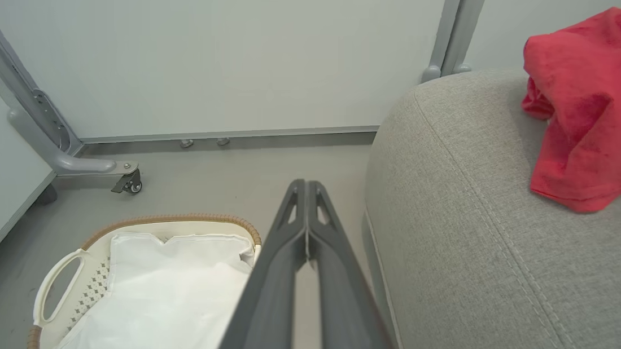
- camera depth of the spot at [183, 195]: 67.6 centimetres
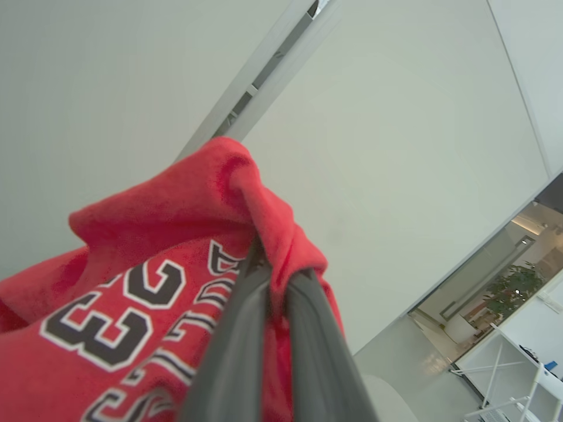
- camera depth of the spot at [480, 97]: 72.1 centimetres
